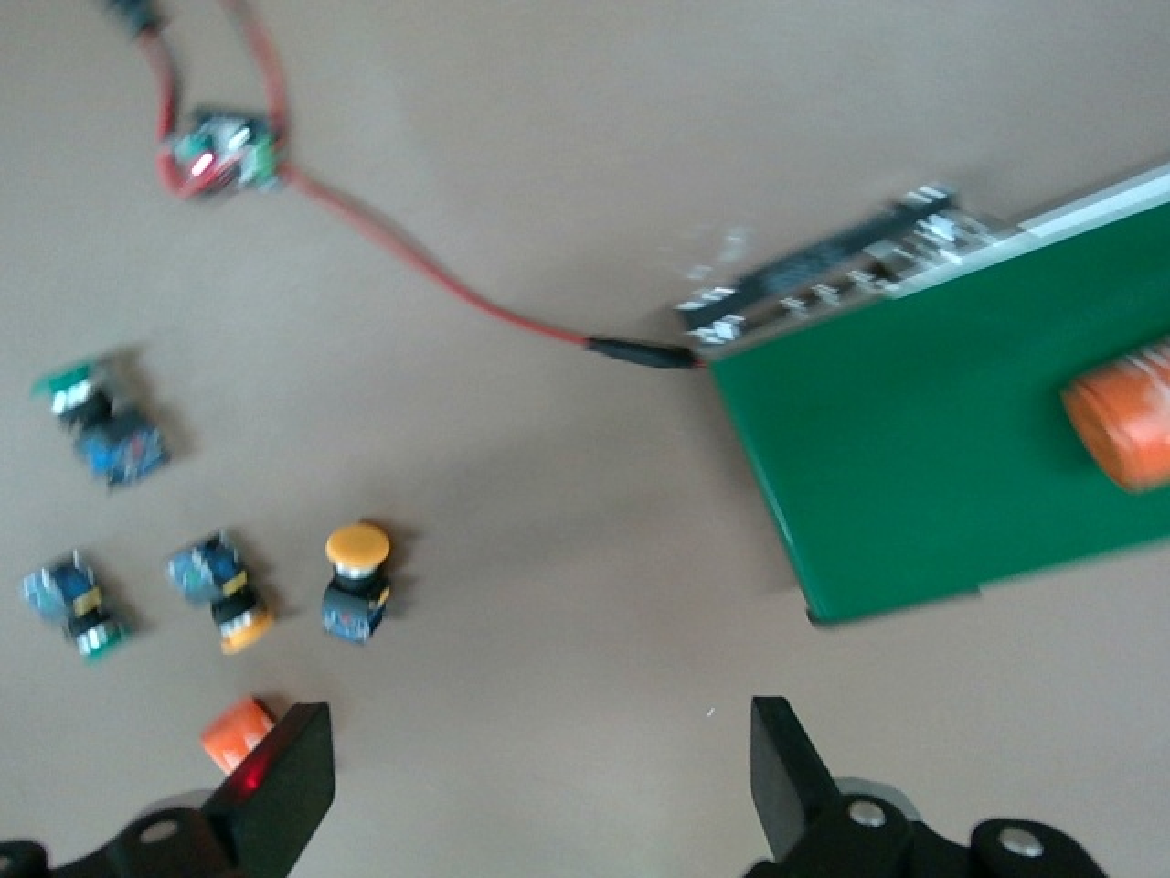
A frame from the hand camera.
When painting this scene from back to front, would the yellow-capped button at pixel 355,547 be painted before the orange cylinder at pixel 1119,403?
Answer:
Yes.
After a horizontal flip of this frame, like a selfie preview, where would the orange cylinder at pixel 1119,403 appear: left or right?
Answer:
Left.
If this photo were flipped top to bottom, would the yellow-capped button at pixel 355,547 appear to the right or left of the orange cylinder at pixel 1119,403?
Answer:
Left.
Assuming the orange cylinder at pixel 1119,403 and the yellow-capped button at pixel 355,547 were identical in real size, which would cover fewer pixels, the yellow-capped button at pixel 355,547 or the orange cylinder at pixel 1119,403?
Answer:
The yellow-capped button.
